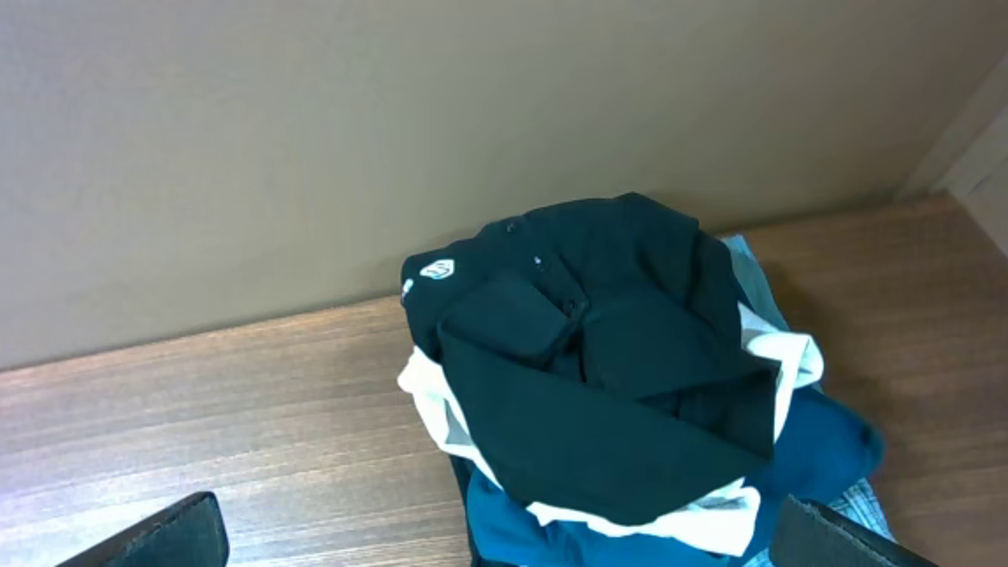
<question>distance from camera to the black garment located at (x=573, y=309)?
[A] 20.5 centimetres
[B] 55.9 centimetres
[C] 12.4 centimetres
[D] 33.9 centimetres</question>
<answer>[D]</answer>
<question>Can I get the width of the black garment located at (x=573, y=309)?
[A] 31.7 centimetres
[B] 10.2 centimetres
[C] 5.8 centimetres
[D] 18.0 centimetres</question>
<answer>[D]</answer>
<question>The small white logo located at (x=439, y=269) or the white garment located at (x=710, y=523), farther from camera?
[A] the white garment
[B] the small white logo</question>
<answer>[B]</answer>
